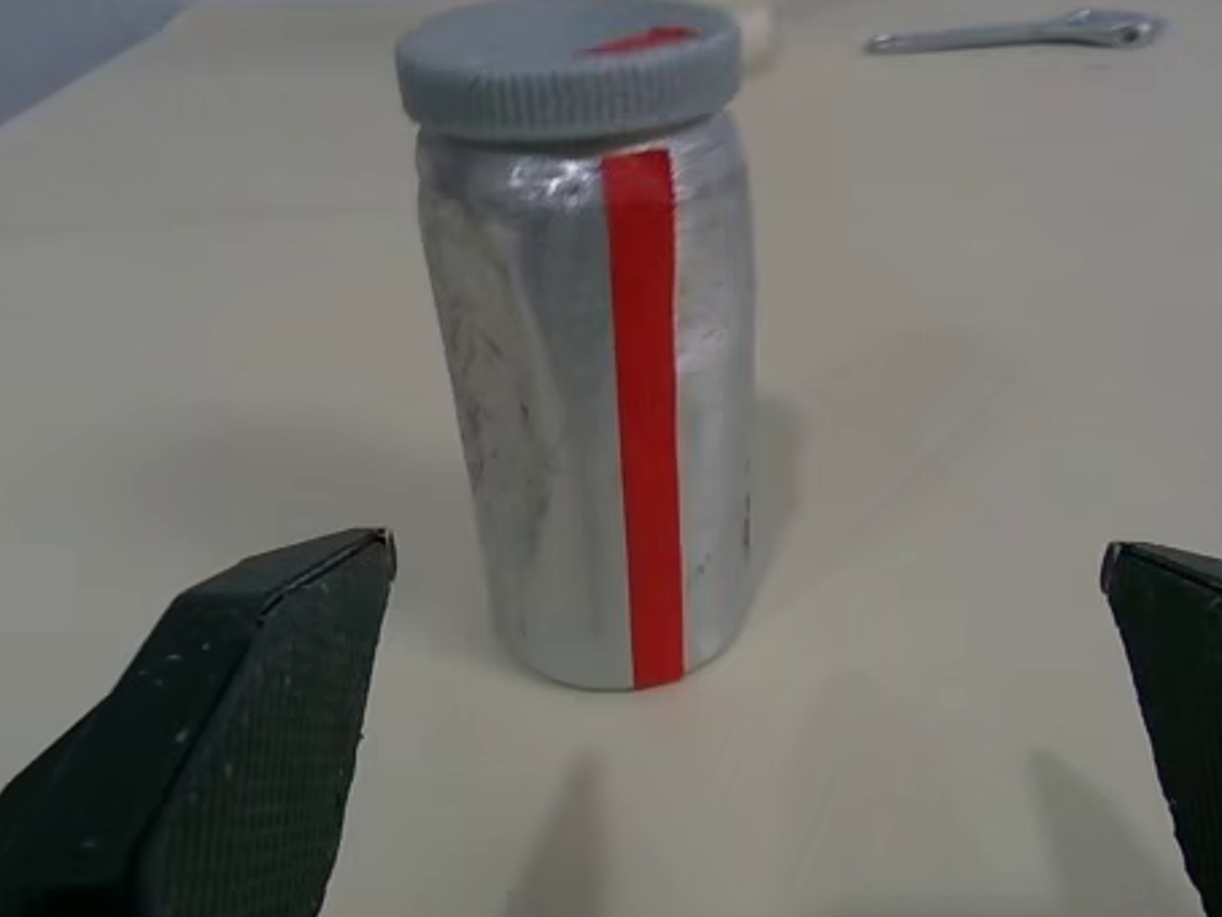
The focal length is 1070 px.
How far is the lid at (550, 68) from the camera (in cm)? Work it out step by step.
Real span ≈ 5.0 cm
Endpoints: (397, 68), (740, 68)
Apparent span = 740 - 397 = 343 px
Depth = focal length · real span / apparent span = 1070 · 5.0 / 343 = 15.6 cm
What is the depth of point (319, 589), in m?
0.08
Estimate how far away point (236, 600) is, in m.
0.07
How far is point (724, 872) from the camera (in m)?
0.17
